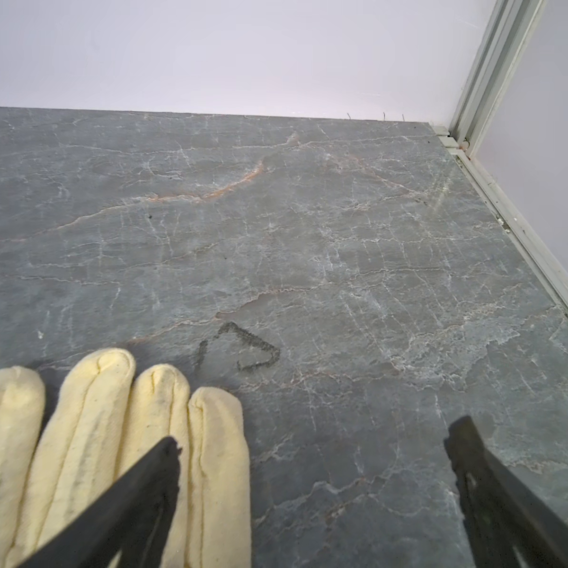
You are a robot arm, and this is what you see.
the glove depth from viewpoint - 13 cm
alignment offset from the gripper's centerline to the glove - Left: 12 cm, down: 4 cm
